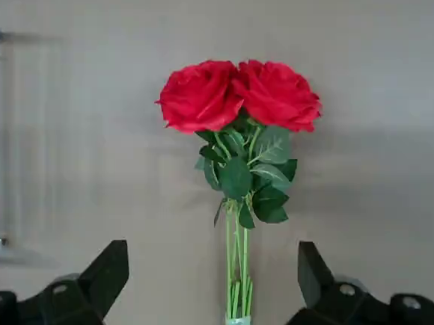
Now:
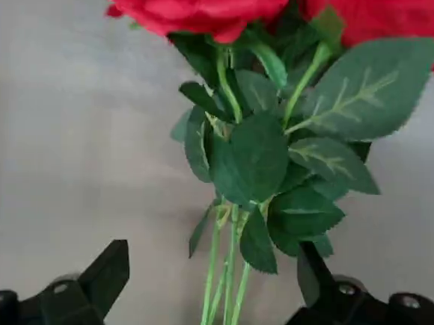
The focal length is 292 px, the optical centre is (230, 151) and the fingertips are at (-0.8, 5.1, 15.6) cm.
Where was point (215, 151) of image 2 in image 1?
[220, 174]
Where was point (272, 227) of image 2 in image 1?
[255, 208]
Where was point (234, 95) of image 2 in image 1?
[225, 146]
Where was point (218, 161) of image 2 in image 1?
[222, 179]
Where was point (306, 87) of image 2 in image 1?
[255, 142]
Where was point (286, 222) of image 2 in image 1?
[261, 204]
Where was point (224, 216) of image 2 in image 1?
[231, 207]
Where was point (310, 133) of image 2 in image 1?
[260, 162]
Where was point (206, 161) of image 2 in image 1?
[216, 179]
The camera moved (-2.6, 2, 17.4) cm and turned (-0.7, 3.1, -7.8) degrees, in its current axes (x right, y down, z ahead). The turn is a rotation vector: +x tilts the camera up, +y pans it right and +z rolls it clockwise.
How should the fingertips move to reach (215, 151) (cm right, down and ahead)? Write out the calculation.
Match in image 1: (220, 174)
Lens distortion: small
Without the rotation = (220, 174) rotated by (0.7, -3.1, 7.8) degrees = (201, 168)
Shift in y = 168 - 151 = 17 px
Pixels from centre = 168 - 151 = 17 px
Depth = (focal length * move down - pixels from centre * move ahead) / shift = (292 * 2 - 17 * 17.4) / 17 = (584 - 295.8) / 17 = 288.2 / 17 = 17.0 cm
Right of the camera = (x - centre x) * depth / focal length = (215 - 230) * 17.0 / 292 = -0.9 cm
Down from the camera = (y - centre y) * depth / focal length = (151 - 151) * 17.0 / 292 = 0.0 cm
From the fingertips = (right, down, depth) - fingertips = (-0.9, 0.0, 17.0) - (-0.8, 5.1, 15.6) = (-0.1, -5.1, 1.4) cm
Between the fingers? no
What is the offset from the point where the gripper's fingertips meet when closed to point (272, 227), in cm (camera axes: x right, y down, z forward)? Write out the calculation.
Match in image 1: (255, 208)
Lens distortion: small
Without the rotation = (255, 208) rotated by (0.7, -3.1, 7.8) degrees = (231, 206)
Shift in x = 231 - 272 = -41 px
Pixels from centre = 231 - 230 = 1 px
Depth = (focal length * move right - pixels from centre * move ahead) / shift = (292 * (-2.6) - 1 * 17.4) / (-41) = (-759.2 - 17.4) / (-41) = -776.6 / (-41) = 18.9 cm
Right of the camera = (x - centre x) * depth / focal length = (272 - 230) * 18.9 / 292 = 2.7 cm
Down from the camera = (y - centre y) * depth / focal length = (227 - 151) * 18.9 / 292 = 4.9 cm
From the fingertips = (right, down, depth) - fingertips = (2.7, 4.9, 18.9) - (-0.8, 5.1, 15.6) = (3.5, -0.2, 3.3) cm
Between the fingers? no
